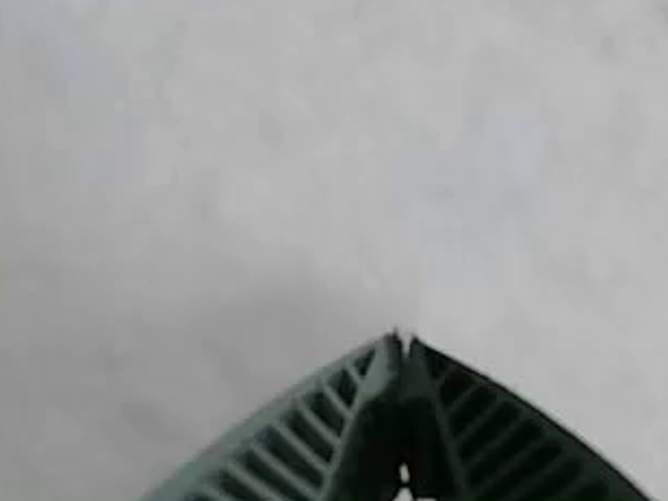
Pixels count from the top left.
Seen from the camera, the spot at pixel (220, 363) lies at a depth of fifteen centimetres.
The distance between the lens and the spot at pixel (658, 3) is fourteen centimetres.
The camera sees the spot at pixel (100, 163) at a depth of fifteen centimetres.
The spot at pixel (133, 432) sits sixteen centimetres from the camera.
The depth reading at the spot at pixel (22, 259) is fifteen centimetres.
